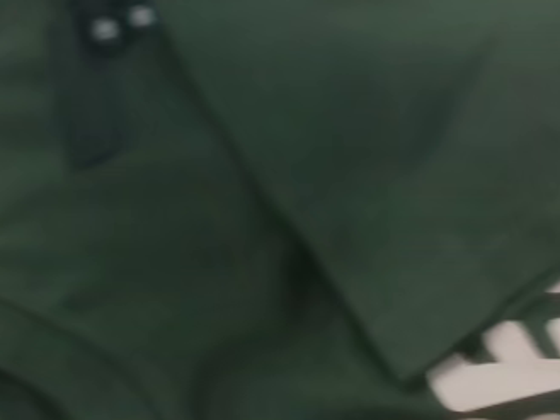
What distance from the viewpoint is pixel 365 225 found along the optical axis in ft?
1.07

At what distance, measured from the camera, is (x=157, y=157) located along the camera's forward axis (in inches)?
12.91

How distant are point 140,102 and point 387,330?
10.8 cm

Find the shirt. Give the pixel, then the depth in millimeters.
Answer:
(404,62), 348 millimeters

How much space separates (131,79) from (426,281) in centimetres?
11.5

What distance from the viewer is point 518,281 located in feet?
1.05

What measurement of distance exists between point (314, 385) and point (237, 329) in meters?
0.03

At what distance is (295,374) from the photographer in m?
0.30

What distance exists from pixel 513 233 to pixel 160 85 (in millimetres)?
121

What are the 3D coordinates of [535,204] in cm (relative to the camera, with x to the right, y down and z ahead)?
(7.9, -0.1, 33.3)

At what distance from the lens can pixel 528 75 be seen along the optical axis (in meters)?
0.35

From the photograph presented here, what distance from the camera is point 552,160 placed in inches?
13.37

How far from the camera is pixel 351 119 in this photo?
1.109ft

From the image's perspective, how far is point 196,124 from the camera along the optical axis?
333 mm

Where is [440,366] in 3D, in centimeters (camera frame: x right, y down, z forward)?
(4.7, 4.6, 30.6)
